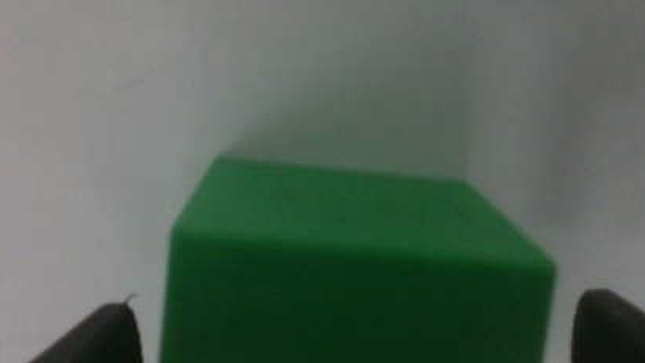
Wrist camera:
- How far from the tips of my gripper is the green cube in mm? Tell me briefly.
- Approximately 21 mm.
